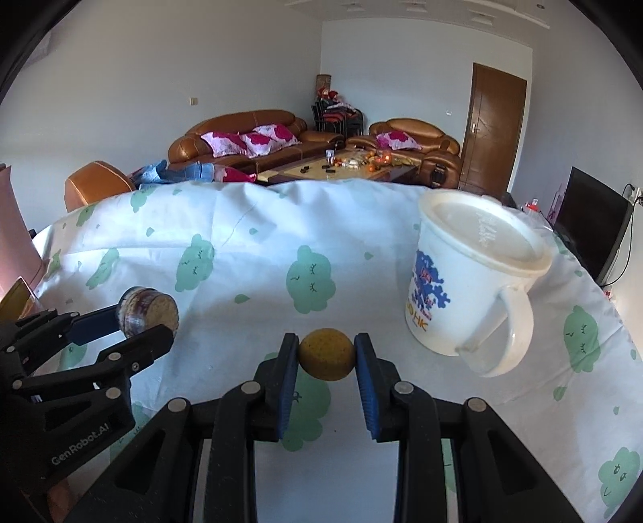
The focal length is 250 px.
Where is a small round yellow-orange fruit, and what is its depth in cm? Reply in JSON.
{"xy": [326, 354], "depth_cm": 10.5}
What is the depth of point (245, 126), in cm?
236.7
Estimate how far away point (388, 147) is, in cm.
275.3
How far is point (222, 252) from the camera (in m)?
0.237
